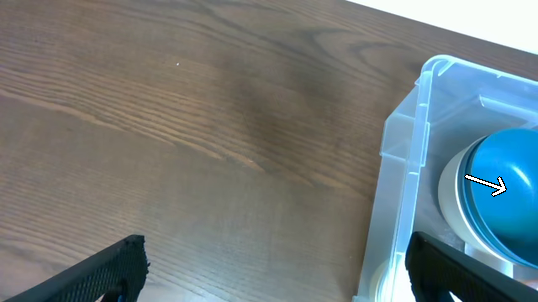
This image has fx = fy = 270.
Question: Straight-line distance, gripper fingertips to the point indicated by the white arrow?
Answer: 43.5 centimetres

